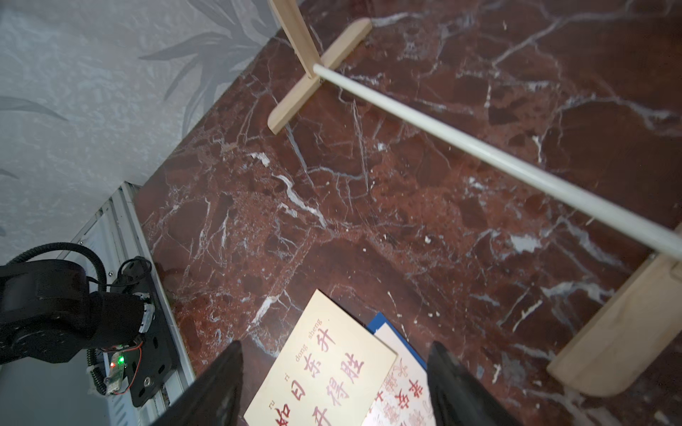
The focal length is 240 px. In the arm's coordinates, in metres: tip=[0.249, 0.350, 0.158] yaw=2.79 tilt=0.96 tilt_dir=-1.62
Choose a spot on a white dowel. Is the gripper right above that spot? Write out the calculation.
White dowel: at (545, 184)
Going straight down, the gripper lands at: (398, 342)
Offset right in the picture ~ 0.136 m
Offset up in the picture ~ 0.113 m
Picture right, in the arm's axes = (cos(yaw), sin(yaw)) = (cos(2.79), sin(2.79)) = (-0.939, 0.344)
Picture up, in the arm's axes = (-sin(yaw), cos(yaw)) = (-0.344, -0.939)
Move = offset right * picture right + offset up * picture up = 0.136 * (-0.939, 0.344) + 0.113 * (-0.344, -0.939) = (-0.167, -0.059) m
Goal = tip + move = (0.249, 0.350) + (-0.167, -0.059) = (0.082, 0.291) m
Length of the move = sqrt((-0.167)**2 + (-0.059)**2) = 0.177 m
Lined up (within 0.02 m)? 0.177 >= 0.02, so no
